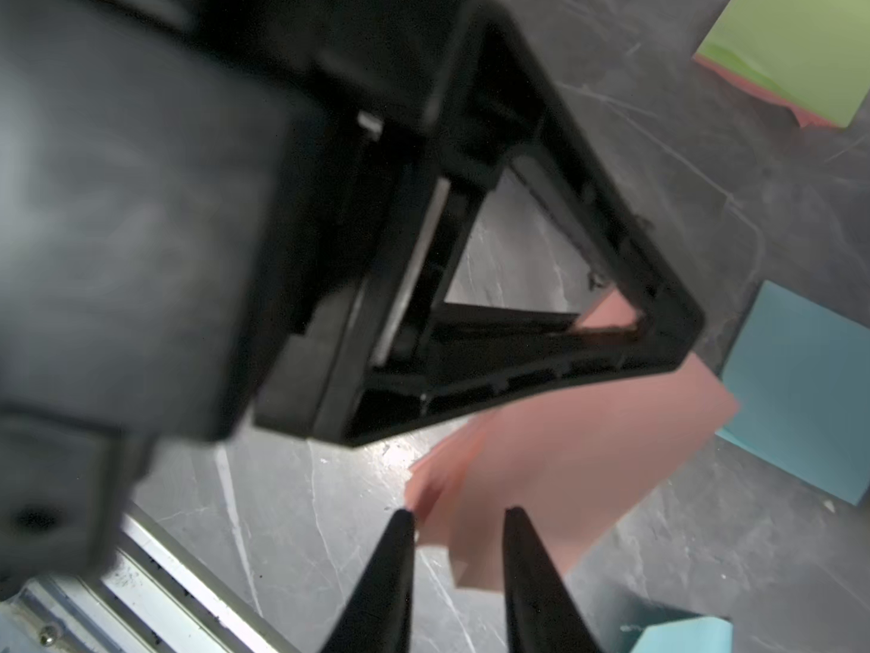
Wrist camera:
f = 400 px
Question: If the pale green page were pushed to the left in the image, would it end up nearer the photo's centre?
Answer: yes

Question: In a 1x2 grid whose cells are indexed by decreasing x, which cell contains the pale green page, column 0 or column 1?
Answer: column 0

